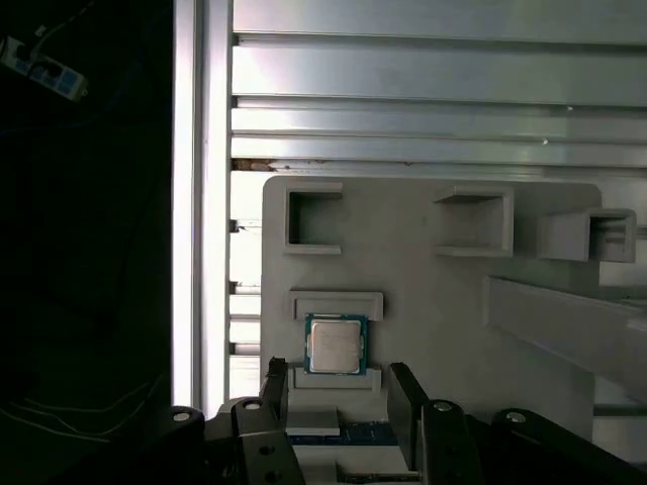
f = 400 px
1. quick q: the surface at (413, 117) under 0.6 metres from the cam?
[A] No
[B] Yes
[B]
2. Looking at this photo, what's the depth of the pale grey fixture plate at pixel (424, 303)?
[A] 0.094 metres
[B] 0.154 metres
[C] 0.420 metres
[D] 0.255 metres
[D]
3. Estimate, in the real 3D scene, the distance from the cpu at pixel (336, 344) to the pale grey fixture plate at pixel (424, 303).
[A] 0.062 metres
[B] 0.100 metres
[A]
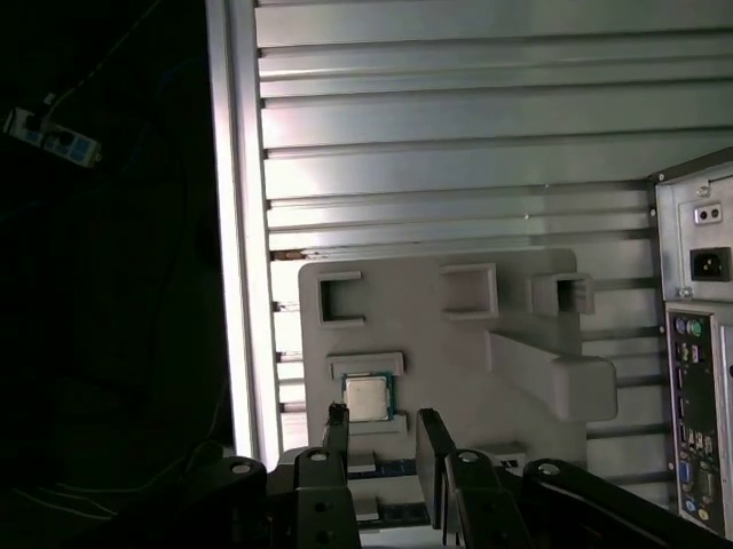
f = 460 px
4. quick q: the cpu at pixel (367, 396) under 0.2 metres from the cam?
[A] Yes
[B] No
[B]
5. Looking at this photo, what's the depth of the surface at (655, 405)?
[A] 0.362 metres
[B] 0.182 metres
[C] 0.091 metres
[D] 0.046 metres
[A]
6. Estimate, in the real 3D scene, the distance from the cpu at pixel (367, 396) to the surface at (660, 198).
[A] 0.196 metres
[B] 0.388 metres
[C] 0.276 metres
[C]
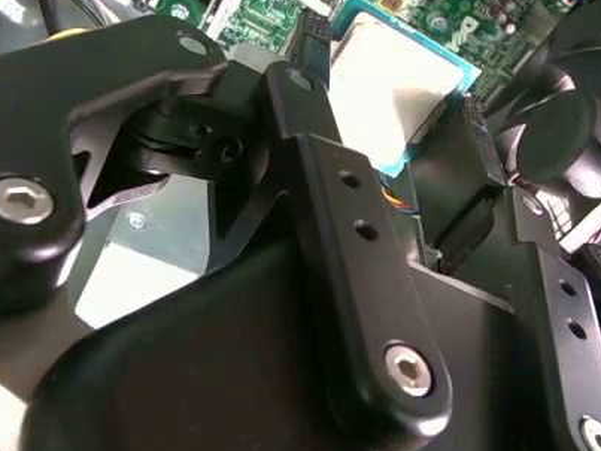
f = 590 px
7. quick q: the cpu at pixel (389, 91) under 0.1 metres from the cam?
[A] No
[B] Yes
[A]
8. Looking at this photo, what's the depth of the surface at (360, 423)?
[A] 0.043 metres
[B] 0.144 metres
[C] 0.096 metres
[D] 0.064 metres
[D]
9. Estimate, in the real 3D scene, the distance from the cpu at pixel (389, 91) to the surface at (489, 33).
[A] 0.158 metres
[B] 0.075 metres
[A]
